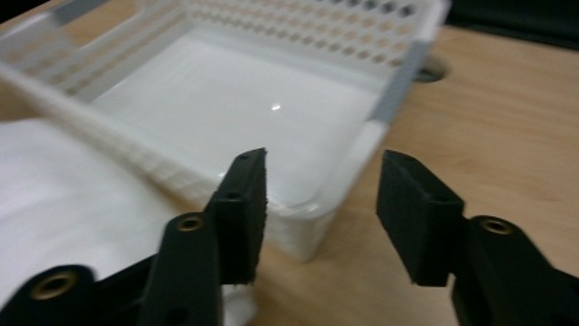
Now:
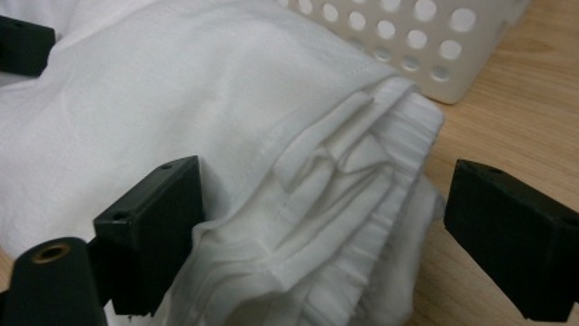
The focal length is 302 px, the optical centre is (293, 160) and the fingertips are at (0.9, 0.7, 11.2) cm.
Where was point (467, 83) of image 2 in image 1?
[310, 248]
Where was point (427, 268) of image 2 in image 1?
out of view
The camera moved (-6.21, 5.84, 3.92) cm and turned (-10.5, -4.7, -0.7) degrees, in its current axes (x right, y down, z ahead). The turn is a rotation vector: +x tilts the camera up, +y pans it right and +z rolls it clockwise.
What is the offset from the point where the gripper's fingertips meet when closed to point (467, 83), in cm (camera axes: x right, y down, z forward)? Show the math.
Match in image 1: (310, 248)
Lens distortion: small
Without the rotation = (310, 248) rotated by (10.5, 4.7, 0.7) degrees = (333, 191)
Disparity in x = 333 - 467 = -134 px
Pixels from centre = 333 - 293 = 40 px
Depth = (focal length * move right - pixels from centre * move ahead) / disparity = (302 * (-6.21) - 40 * 3.92) / (-134) = (-1875.42 - 156.8) / (-134) = -2032.22 / (-134) = 15.2 cm
Right of the camera = (x - centre x) * depth / focal length = (467 - 293) * 15.2 / 302 = 8.8 cm
Down from the camera = (y - centre y) * depth / focal length = (83 - 160) * 15.2 / 302 = -3.9 cm
From the fingertips = (right, down, depth) - fingertips = (8.8, -3.9, 15.2) - (0.9, 0.7, 11.2) = (7.9, -4.6, 4.0) cm
Between the fingers? no
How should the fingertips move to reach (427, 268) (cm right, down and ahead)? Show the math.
Match in image 1: out of view, so can't triangulate
Depth by eye ~ 12.7 cm
Right of the camera = (x - centre x) * depth / focal length = (427 - 293) * 12.7 / 302 = 5.6 cm
Down from the camera = (y - centre y) * depth / focal length = (268 - 160) * 12.7 / 302 = 4.5 cm
From the fingertips = (right, down, depth) - fingertips = (5.6, 4.5, 12.7) - (0.9, 0.7, 11.2) = (4.7, 3.8, 1.5) cm
Between the fingers? no
